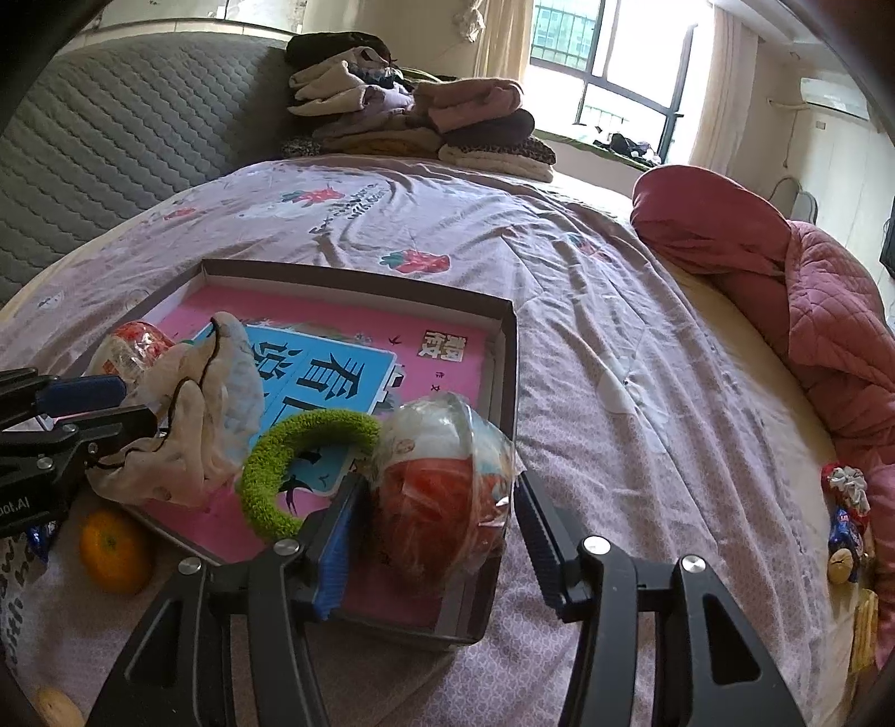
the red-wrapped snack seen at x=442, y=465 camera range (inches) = 3.9
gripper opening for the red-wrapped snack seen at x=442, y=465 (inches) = 1.7
